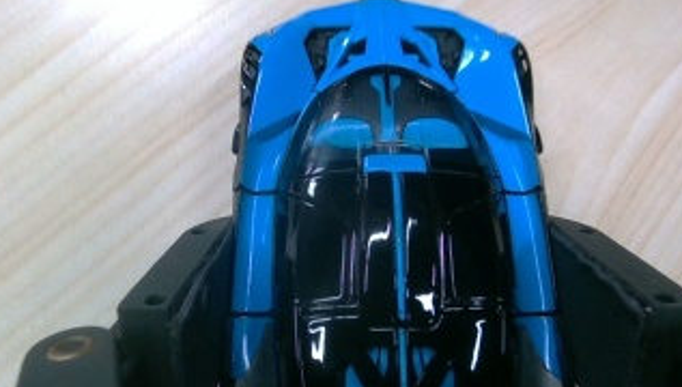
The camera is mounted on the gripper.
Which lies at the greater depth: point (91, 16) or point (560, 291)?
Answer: point (91, 16)
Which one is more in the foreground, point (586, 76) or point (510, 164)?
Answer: point (510, 164)
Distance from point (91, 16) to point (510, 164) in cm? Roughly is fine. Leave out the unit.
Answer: 14
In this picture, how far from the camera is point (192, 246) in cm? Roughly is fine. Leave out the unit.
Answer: 8
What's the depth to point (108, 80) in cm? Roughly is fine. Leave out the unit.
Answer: 14
